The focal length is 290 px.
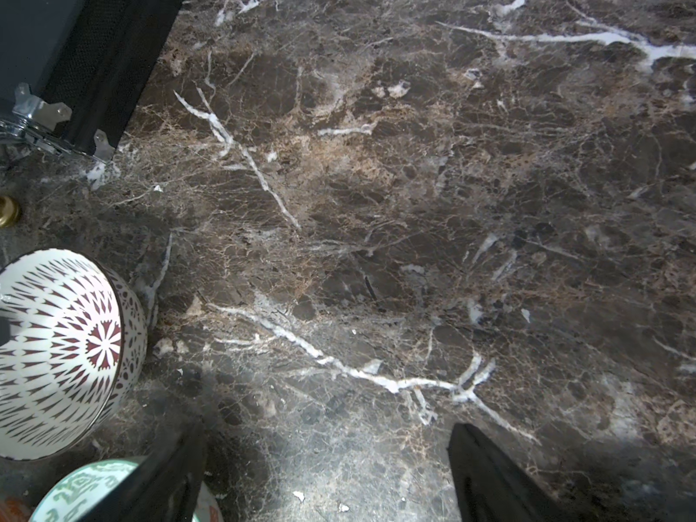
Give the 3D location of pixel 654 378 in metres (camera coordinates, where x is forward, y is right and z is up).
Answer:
(0.186, 0.177, -0.064)

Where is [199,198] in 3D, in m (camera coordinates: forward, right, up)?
(0.228, -0.121, 0.047)

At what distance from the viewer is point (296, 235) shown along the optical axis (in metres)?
0.217

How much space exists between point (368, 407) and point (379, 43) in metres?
0.258

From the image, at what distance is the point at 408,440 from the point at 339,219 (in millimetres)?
145

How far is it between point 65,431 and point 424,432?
0.719 ft

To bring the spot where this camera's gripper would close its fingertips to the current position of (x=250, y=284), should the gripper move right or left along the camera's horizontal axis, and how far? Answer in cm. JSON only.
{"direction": "left", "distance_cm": 6.6}

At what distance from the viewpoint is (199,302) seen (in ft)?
0.698

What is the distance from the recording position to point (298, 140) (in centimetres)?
23.2

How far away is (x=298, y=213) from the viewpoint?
220 millimetres

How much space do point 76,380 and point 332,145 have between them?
0.773ft

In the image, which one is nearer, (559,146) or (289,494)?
(289,494)

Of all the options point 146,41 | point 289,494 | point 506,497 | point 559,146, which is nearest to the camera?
point 506,497

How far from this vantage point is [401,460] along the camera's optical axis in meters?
0.185

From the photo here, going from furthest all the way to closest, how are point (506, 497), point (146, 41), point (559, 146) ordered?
point (146, 41) → point (559, 146) → point (506, 497)

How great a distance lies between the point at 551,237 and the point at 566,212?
0.75 inches

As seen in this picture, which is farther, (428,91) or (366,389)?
(428,91)

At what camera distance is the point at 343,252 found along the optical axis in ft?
0.698

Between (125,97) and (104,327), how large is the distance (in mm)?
182

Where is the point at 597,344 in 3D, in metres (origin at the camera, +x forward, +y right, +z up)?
(0.192, 0.150, -0.048)

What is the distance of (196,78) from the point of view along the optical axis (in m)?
0.250

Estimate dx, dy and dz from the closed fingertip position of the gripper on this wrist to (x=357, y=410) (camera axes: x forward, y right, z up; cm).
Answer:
(9.9, 1.3, -3.9)

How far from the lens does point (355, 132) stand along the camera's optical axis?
9.03 inches

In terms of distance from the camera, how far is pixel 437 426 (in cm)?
18.8

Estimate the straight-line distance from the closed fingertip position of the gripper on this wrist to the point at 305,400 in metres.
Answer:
0.110

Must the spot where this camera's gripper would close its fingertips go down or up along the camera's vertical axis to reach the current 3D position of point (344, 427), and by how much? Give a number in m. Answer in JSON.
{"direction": "down", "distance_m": 0.049}
